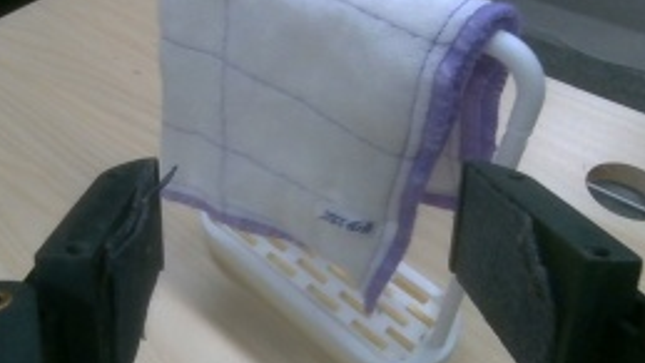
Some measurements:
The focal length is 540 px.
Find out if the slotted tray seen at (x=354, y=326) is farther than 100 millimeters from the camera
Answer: yes
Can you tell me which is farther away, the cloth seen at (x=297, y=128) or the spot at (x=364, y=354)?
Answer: the spot at (x=364, y=354)
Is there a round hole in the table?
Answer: Yes, there is a round hole in the table on the right side.
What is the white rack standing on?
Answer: The white rack is standing on a light wooden surface.
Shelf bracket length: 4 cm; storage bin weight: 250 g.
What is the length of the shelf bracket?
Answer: The shelf bracket is 4 cm long.
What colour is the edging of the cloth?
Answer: Purple
